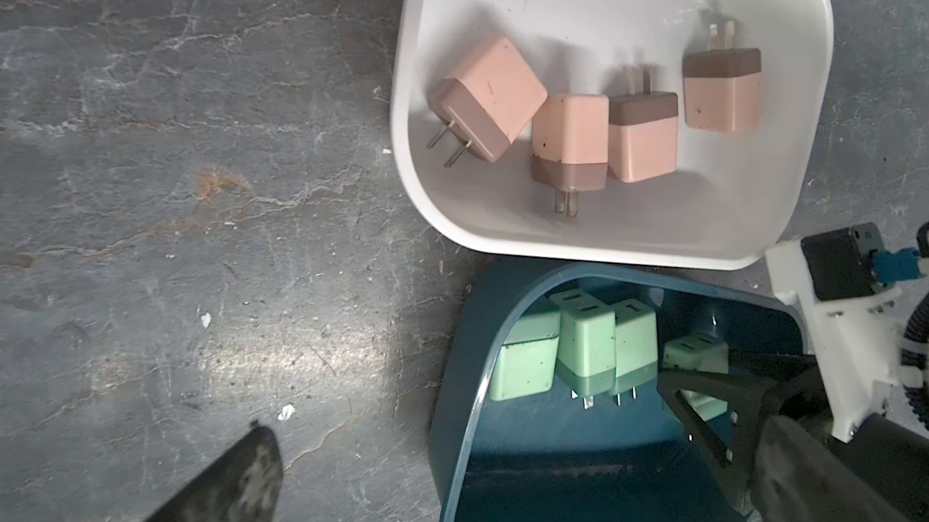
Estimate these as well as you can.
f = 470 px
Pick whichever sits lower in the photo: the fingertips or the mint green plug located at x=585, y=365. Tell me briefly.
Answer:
The fingertips are lower in the photo.
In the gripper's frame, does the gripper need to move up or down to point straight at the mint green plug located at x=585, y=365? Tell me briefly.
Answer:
You'd move down.
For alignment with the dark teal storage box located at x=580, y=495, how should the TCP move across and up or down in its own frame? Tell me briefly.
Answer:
You'd move 4.5 cm to the right and 20.9 cm down.
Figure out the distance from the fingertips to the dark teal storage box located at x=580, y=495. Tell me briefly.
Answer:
Around 25.0 cm, I'd say.
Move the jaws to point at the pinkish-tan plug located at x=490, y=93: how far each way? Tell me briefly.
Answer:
That's 1.0 cm to the left and 2.9 cm up.
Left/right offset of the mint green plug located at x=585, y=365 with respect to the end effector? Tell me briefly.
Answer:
Estimate: 4.2 cm to the right.
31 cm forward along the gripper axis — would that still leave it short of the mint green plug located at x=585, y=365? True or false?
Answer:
False.
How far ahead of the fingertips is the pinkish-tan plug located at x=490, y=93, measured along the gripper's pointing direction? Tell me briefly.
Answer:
Around 16.1 cm forward.
